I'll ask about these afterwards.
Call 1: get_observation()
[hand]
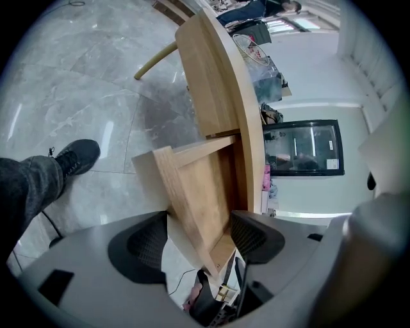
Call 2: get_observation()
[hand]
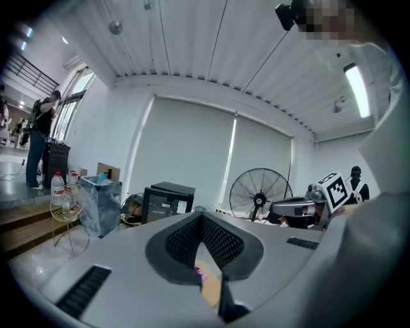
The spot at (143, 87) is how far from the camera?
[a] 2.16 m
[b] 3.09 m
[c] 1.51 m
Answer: c
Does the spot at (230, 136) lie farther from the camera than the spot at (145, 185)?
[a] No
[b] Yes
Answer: b
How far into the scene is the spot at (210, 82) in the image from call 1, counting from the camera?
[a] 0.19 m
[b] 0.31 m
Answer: a
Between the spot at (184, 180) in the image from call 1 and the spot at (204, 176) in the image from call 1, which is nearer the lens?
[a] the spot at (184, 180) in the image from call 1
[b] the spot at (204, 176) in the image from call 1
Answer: a
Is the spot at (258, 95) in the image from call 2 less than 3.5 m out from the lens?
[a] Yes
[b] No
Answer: a
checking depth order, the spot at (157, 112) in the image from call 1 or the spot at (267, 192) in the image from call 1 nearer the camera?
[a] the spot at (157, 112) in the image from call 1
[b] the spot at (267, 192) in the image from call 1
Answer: b
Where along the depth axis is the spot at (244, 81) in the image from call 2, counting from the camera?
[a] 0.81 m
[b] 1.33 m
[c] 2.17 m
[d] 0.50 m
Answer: b
